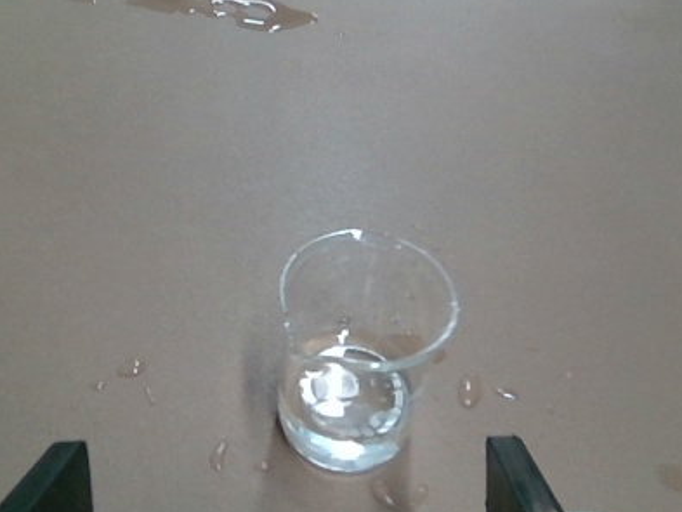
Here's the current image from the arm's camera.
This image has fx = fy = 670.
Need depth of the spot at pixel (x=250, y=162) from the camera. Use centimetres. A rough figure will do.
That's 32 centimetres.
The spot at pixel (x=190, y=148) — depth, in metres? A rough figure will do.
Roughly 0.32 metres from the viewpoint.
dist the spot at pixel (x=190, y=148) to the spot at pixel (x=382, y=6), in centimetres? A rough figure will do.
My estimate is 21 centimetres.
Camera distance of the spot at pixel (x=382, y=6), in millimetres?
It's about 464 millimetres away.
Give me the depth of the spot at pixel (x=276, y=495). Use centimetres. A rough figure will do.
21 centimetres from the camera.
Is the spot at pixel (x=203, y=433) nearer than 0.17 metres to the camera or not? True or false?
False
